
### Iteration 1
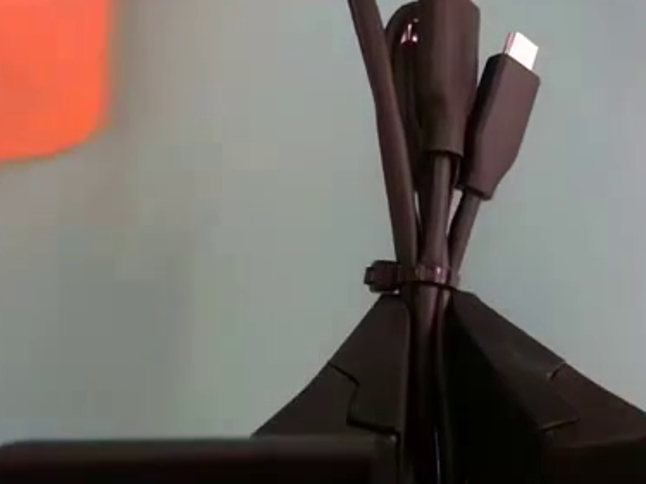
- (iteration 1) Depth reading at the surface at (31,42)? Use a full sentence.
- The surface at (31,42) has a depth from the camera of 14.3 cm.
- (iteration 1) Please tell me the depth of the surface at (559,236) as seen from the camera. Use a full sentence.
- Measured from the camera, the surface at (559,236) is 16.0 cm away.

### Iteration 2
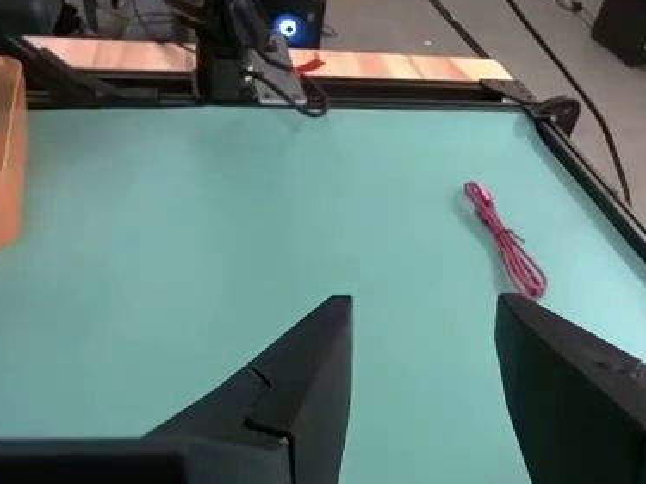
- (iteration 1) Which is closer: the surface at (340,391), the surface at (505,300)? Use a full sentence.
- Of the two, the surface at (340,391) and the surface at (505,300), the one nearest the camera is the surface at (340,391).

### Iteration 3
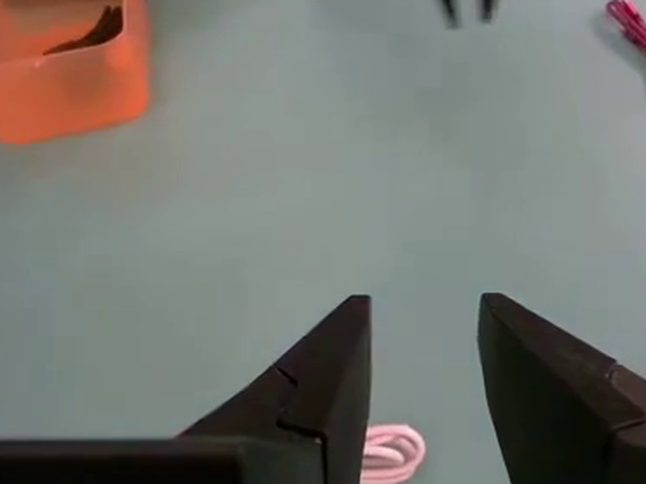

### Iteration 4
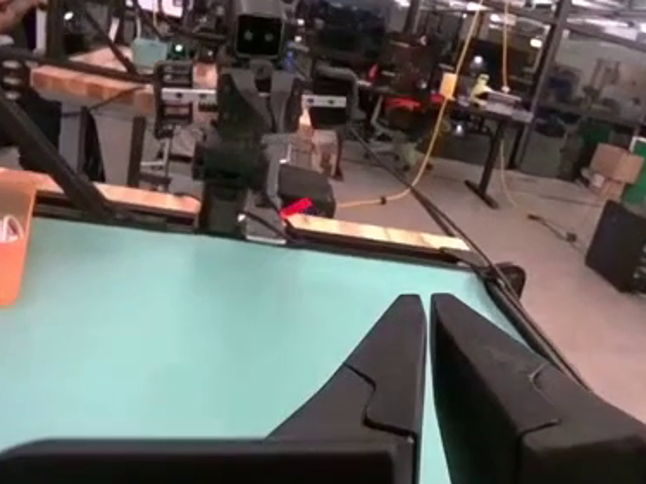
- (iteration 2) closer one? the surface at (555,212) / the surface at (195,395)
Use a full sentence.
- Between the surface at (555,212) and the surface at (195,395), the one closer to the camera is the surface at (195,395).
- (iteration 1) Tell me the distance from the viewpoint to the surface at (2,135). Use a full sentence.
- From where the picture was taken, the surface at (2,135) is about 16.6 cm away.
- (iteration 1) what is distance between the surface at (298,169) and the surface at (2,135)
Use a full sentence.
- The 3D distance between the surface at (298,169) and the surface at (2,135) comes to 8.3 cm.
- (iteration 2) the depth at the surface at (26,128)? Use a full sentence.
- The depth of the surface at (26,128) is 51.7 cm.
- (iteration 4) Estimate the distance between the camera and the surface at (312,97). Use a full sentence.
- The surface at (312,97) sits 55.3 cm from the camera.
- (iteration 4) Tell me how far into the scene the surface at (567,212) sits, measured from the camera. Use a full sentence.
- The range from the camera to the surface at (567,212) is 432.5 cm.
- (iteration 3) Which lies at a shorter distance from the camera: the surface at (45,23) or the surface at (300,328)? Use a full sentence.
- Depth-wise, of the surface at (45,23) and the surface at (300,328), the nearer is the surface at (300,328).
